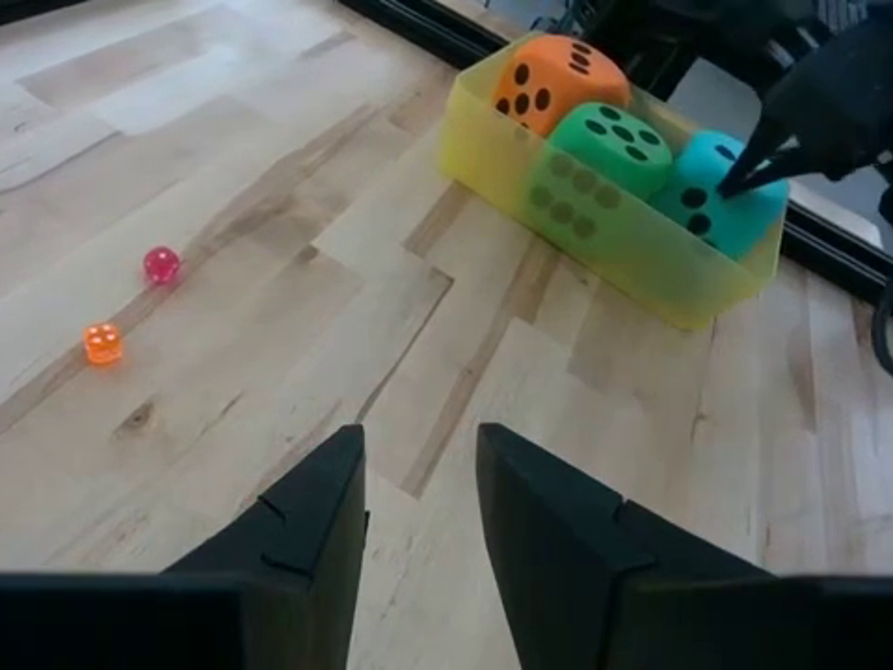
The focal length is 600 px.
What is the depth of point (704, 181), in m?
0.418
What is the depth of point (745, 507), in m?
0.350
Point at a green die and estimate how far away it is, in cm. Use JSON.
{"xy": [599, 159], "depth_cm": 40.0}
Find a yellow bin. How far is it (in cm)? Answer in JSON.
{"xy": [644, 280], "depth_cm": 42.1}
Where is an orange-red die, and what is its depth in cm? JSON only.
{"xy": [560, 84], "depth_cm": 46.2}
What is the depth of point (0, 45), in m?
0.404
